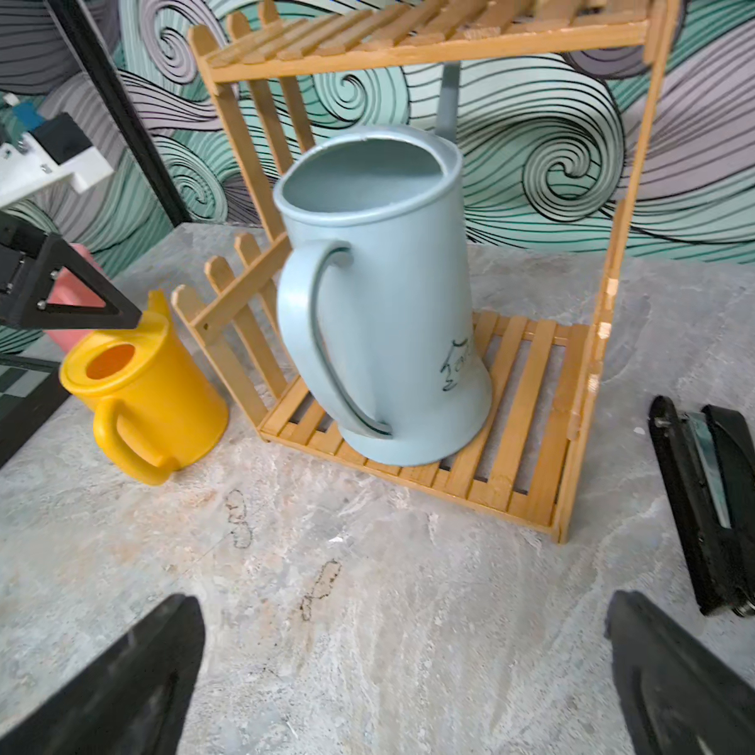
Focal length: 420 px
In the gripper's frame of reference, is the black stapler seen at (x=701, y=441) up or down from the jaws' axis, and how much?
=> Down 10.2 centimeters.
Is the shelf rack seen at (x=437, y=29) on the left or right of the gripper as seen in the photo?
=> Right.
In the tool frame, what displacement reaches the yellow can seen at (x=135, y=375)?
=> Left 21.7 centimeters, down 7.0 centimeters, forward 24.6 centimeters.
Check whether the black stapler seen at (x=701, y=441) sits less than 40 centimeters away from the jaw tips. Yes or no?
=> Yes.
